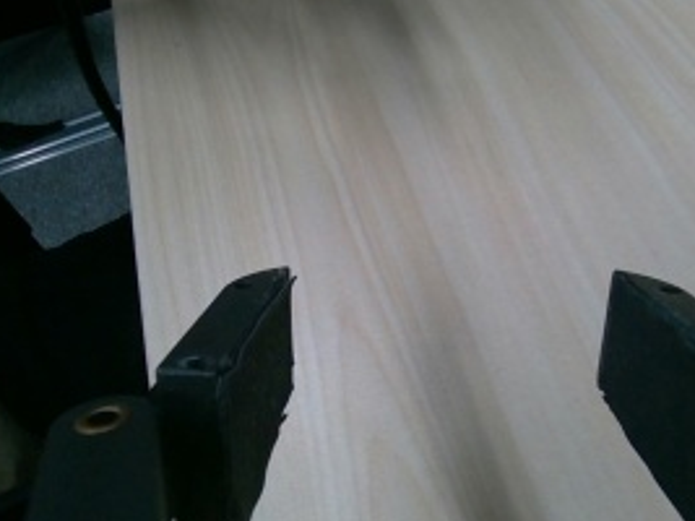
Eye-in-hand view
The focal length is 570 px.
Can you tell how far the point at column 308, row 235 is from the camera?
about 208 mm
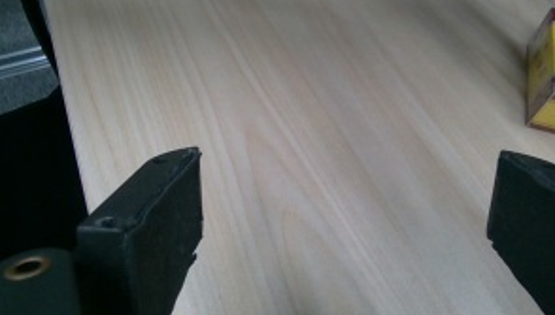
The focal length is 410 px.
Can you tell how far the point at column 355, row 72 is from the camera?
about 199 mm
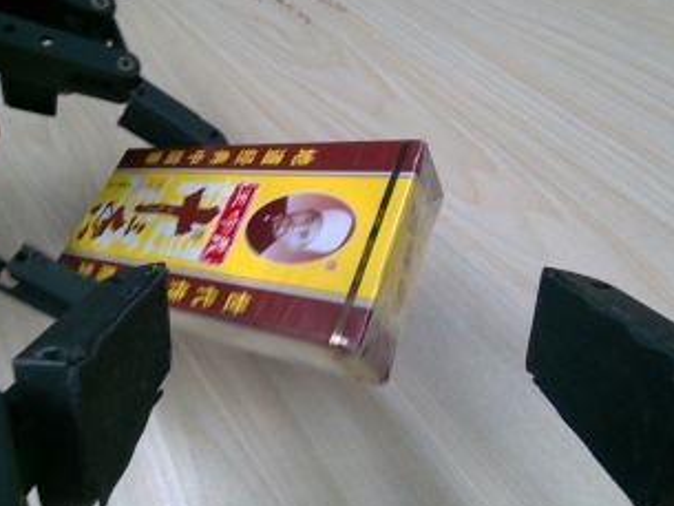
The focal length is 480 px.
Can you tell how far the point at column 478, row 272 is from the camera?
about 220 mm
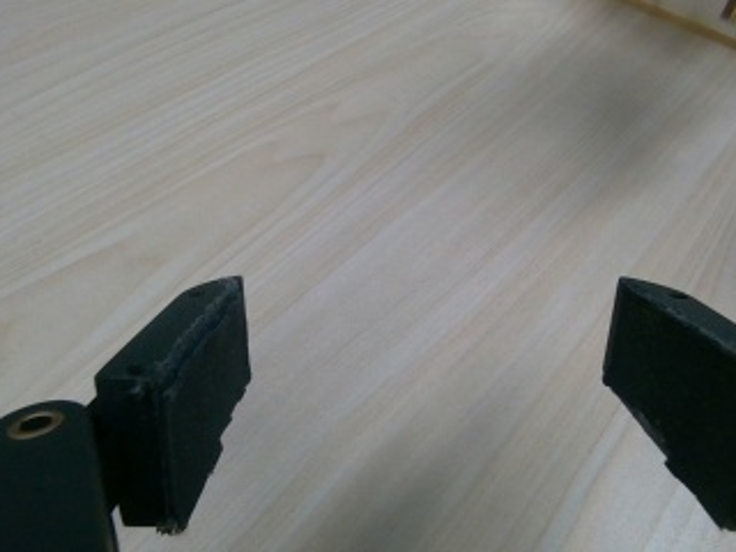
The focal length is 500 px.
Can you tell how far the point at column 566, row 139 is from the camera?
about 230 mm
